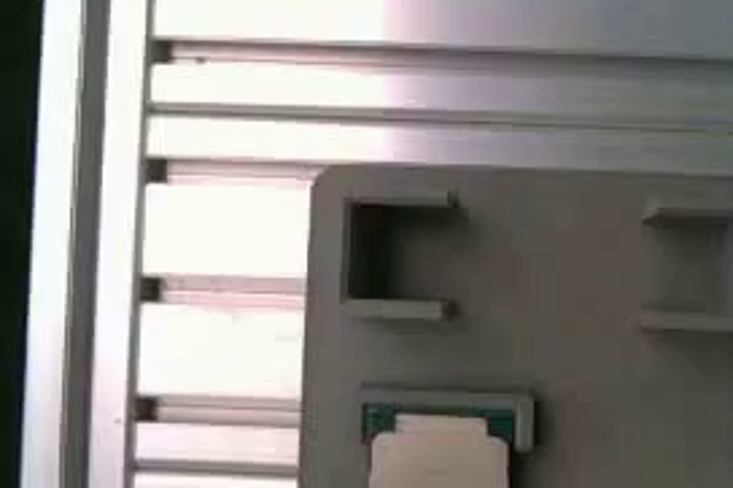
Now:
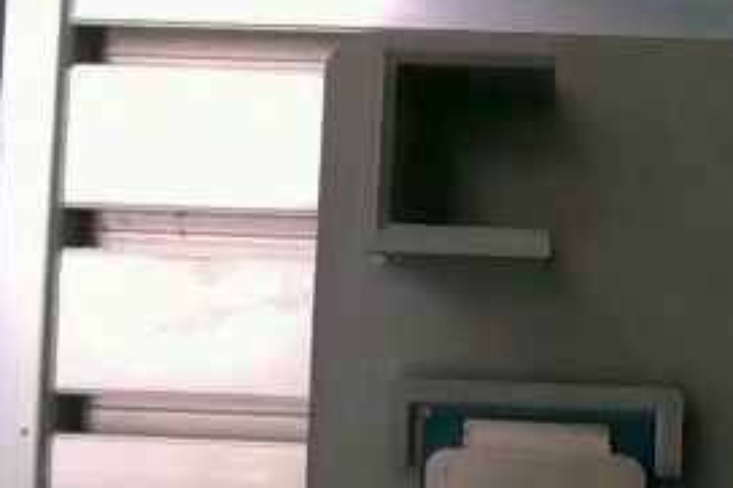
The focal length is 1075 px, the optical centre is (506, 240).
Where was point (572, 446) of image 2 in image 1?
[463, 431]
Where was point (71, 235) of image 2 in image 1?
[146, 294]
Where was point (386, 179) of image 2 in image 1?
[346, 271]
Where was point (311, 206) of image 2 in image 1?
[302, 277]
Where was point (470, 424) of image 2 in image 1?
[399, 417]
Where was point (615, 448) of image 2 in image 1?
[490, 433]
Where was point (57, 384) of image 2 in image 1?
[138, 390]
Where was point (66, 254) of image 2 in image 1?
[143, 307]
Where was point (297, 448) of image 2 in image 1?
[294, 432]
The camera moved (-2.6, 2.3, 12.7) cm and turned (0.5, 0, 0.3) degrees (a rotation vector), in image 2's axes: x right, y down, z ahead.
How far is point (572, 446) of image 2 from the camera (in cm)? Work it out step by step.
Same point in image 1: (463, 431)
Lens distortion: small
Corrected for the turn = (463, 431) rotated by (-0.5, 0, -0.3) degrees = (464, 441)
Shift in x = 464 - 572 = -108 px
Pixels from centre = 464 - 506 = -42 px
Depth = (focal length * move right - pixels from centre * move ahead) / shift = (1075 * (-2.6) - (-42) * 12.7) / (-108) = (-2795 - (-533.4)) / (-108) = -2261.6 / (-108) = 20.9 cm
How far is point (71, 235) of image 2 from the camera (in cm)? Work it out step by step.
Same point in image 1: (146, 294)
Lens distortion: small
Corrected for the turn = (146, 294) rotated by (-0.5, 0, -0.3) degrees = (146, 305)
Shift in x = 146 - 71 = 75 px
Pixels from centre = 146 - 506 = -360 px
Depth = (focal length * move right - pixels from centre * move ahead) / shift = (1075 * (-2.6) - (-360) * 12.7) / 75 = (-2795 - (-4572)) / 75 = 1777 / 75 = 23.7 cm
